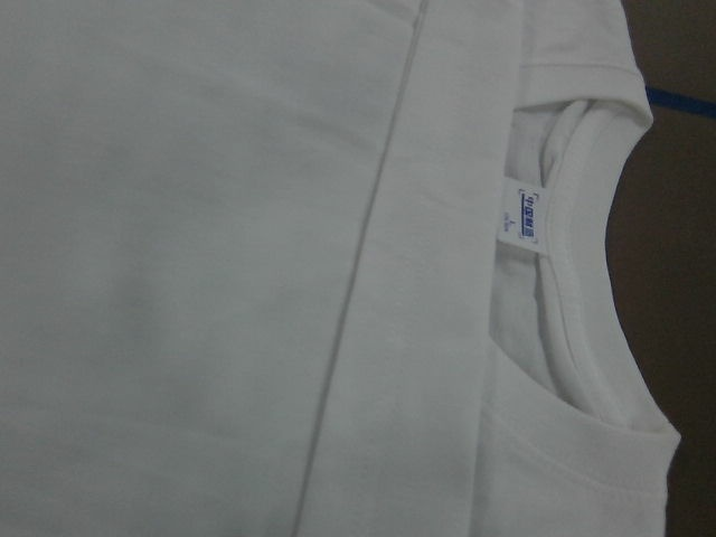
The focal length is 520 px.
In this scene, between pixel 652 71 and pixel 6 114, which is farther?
pixel 652 71

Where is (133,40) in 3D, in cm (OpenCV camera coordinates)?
(-8.6, -8.6, 19.7)

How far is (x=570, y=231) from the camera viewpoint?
214 millimetres

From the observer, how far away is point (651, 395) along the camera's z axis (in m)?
0.201

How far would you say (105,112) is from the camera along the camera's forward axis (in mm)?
185

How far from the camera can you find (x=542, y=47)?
0.245m

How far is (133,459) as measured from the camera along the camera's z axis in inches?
5.99

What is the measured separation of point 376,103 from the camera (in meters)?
0.213

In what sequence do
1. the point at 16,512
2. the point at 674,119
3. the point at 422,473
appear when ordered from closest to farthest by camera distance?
the point at 16,512
the point at 422,473
the point at 674,119

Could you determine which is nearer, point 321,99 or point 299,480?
point 299,480

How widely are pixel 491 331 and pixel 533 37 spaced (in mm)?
147

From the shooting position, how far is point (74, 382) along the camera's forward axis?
0.509ft

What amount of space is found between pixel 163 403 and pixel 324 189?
9.3 cm

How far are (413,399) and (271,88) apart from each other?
0.426 feet

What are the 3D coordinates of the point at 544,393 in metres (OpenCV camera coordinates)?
(0.068, 0.046, 0.189)

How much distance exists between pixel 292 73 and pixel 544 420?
0.164 meters

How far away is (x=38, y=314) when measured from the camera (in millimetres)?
159

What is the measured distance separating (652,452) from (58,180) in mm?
232

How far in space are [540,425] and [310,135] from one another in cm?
13.8

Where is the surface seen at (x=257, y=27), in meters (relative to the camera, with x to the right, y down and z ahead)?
(-0.042, -0.098, 0.211)

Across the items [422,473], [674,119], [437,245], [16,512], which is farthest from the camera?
[674,119]

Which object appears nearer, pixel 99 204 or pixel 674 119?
pixel 99 204

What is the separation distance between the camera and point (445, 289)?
0.194 metres
